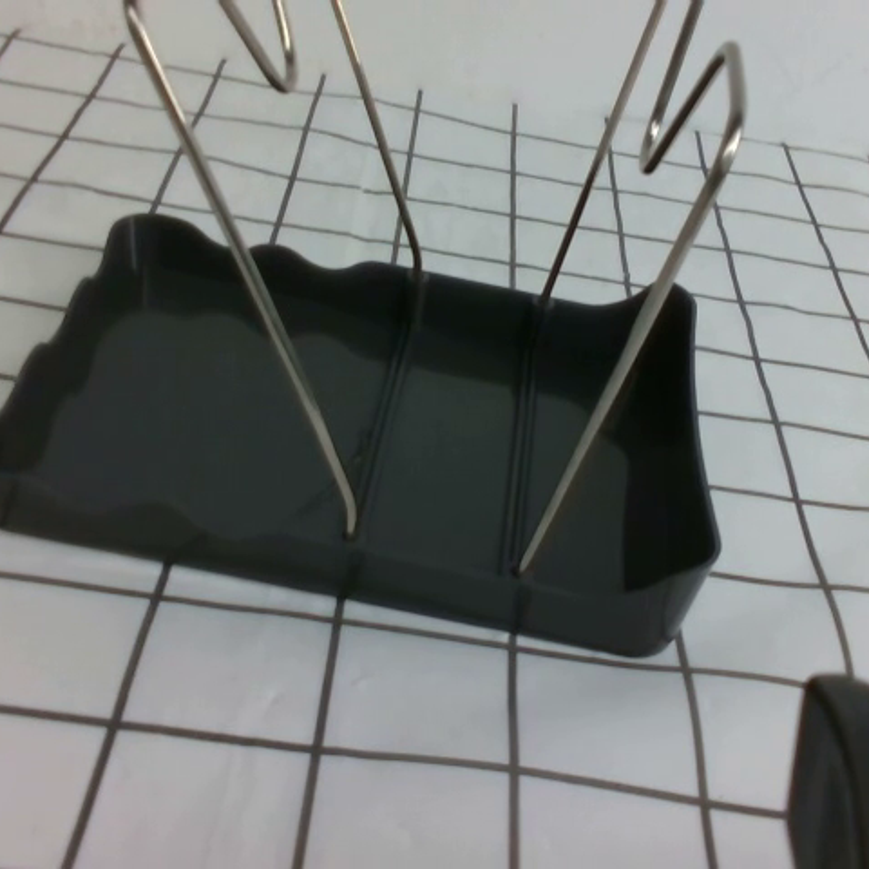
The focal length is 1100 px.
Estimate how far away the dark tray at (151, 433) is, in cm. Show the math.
Real span ~ 21.9 cm
Edges: (38, 346), (705, 482)
Span in pixels = sqrt((705 - 38)**2 + (482 - 346)**2) = 681 px
Distance from the camera = focal length * real span / span in pixels = 1100 * 21.9 / 681 = 35.4 cm
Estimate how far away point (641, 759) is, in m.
0.30
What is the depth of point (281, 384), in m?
0.38
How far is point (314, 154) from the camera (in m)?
0.51
